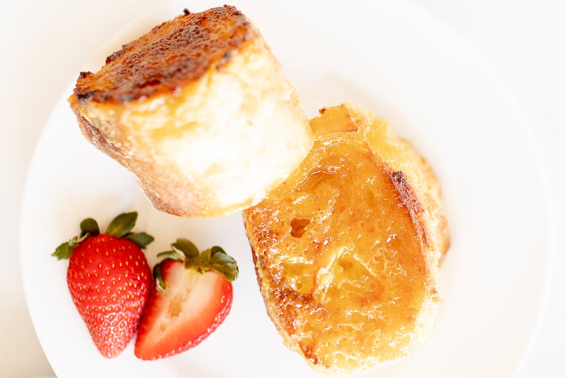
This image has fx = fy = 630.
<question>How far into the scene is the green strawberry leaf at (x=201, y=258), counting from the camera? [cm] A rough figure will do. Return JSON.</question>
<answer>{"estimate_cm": 23}</answer>
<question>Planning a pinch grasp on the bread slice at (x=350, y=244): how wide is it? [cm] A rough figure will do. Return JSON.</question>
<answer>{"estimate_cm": 6}</answer>
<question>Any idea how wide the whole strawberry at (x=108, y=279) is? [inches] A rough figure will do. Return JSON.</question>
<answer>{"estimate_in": 1}</answer>
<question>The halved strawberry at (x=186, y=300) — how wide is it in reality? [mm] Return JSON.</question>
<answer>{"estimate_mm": 29}</answer>
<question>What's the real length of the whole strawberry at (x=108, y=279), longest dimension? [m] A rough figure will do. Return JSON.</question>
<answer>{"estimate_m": 0.05}</answer>
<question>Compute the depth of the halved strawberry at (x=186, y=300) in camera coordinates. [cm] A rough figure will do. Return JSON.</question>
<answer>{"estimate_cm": 22}</answer>
